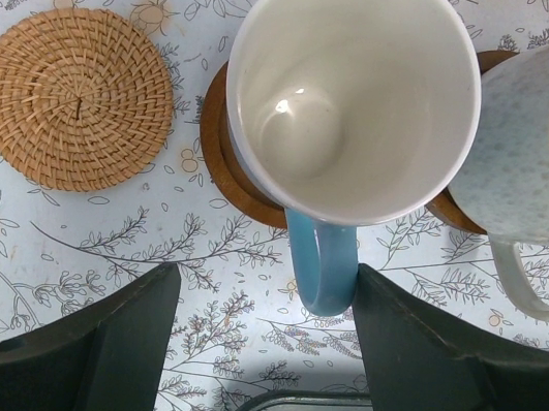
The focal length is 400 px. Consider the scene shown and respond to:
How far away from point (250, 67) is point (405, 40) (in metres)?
0.056

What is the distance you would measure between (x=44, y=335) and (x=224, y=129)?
0.156 m

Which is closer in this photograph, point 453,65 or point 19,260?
point 453,65

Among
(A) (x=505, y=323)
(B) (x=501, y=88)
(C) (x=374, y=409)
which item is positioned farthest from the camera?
(A) (x=505, y=323)

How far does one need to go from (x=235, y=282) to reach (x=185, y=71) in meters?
0.123

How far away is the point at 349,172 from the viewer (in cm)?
19.6

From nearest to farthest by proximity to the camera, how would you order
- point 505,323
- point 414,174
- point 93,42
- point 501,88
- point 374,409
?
1. point 374,409
2. point 414,174
3. point 501,88
4. point 93,42
5. point 505,323

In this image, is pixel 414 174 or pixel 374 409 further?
pixel 414 174

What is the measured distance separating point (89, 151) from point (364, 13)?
0.508ft

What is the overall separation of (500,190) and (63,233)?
0.222 meters

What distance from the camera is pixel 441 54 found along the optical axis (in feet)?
0.447

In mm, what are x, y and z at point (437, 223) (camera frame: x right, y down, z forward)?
(100, 11, 246)

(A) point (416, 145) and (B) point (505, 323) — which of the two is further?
(B) point (505, 323)

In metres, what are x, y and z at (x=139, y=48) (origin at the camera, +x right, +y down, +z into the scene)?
(-0.073, -0.085, 0.218)

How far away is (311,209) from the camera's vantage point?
0.124m

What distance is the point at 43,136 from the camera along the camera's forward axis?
0.212 m

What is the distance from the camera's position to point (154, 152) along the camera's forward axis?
0.220m

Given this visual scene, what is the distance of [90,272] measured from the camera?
0.733 feet

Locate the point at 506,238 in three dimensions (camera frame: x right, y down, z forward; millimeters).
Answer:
(124, 18, 213)

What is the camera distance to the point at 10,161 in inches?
8.26

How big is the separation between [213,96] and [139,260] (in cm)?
10.0

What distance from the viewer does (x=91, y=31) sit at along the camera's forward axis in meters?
0.215

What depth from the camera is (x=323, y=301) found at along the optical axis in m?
0.139
